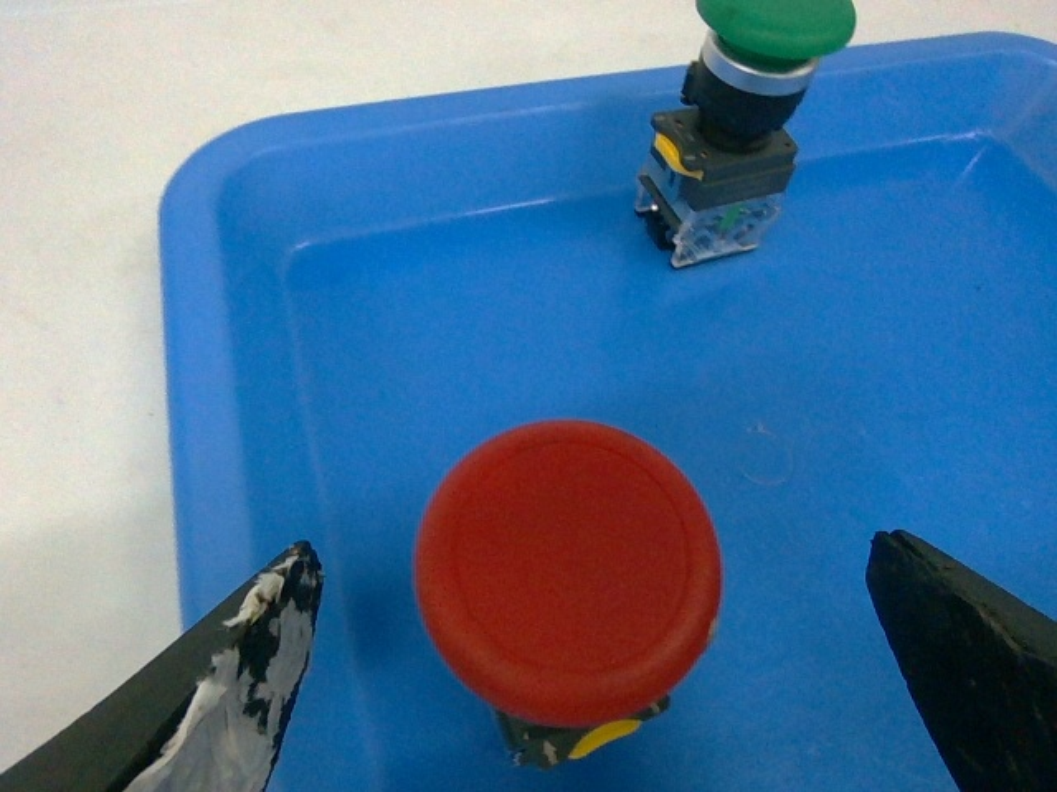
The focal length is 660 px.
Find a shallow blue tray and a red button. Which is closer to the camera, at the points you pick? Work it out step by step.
Shallow blue tray: pixel (190, 330), depth ≈ 14.7 cm
Red button: pixel (570, 571), depth ≈ 8.0 cm
Compare the depths: 8.0 < 14.7
Answer: red button
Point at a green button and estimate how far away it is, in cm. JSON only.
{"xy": [742, 139], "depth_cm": 17.7}
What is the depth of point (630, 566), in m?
0.08
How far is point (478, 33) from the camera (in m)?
0.28
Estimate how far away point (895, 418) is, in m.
0.19
